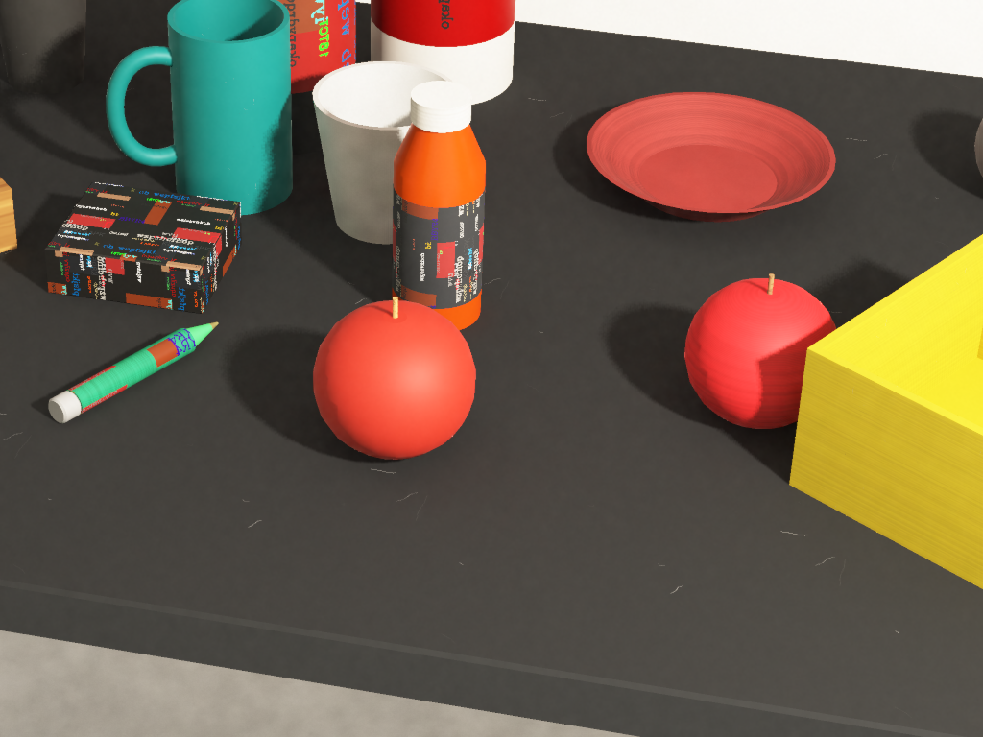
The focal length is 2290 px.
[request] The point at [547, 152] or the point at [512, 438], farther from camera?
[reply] The point at [547, 152].
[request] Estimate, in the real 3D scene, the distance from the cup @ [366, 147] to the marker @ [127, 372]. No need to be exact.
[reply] 0.18 meters.
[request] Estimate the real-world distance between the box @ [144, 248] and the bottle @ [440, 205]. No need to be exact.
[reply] 0.16 meters.
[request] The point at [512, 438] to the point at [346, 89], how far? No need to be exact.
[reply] 0.26 meters.
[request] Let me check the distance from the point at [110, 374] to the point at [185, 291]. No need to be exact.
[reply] 0.08 meters.
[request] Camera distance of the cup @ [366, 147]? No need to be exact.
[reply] 1.21 meters.
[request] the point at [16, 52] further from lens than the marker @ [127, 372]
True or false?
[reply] True.
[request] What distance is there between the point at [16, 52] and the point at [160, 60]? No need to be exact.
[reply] 0.17 meters.
